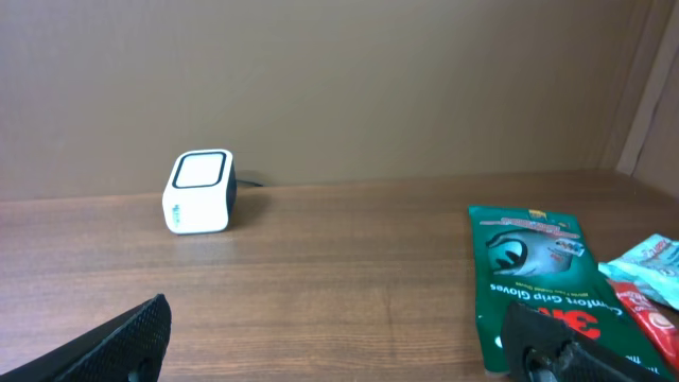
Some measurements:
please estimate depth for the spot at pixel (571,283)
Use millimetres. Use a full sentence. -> The spot at pixel (571,283) has a depth from the camera of 345 mm.
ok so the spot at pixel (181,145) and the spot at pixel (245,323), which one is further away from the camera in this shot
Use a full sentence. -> Of the spot at pixel (181,145) and the spot at pixel (245,323), the more distant from the viewpoint is the spot at pixel (181,145).
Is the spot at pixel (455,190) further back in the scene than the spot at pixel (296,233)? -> Yes.
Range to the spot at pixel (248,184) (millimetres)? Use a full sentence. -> The spot at pixel (248,184) has a depth from the camera of 633 mm.
